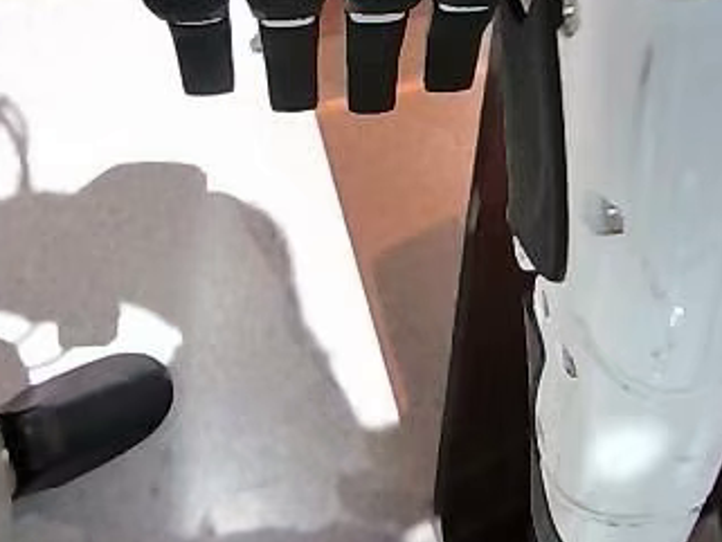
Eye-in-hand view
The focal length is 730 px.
Where in the image can you see a brown panel?

(466,369)

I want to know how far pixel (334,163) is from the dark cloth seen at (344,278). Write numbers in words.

Can't see any dark cloth

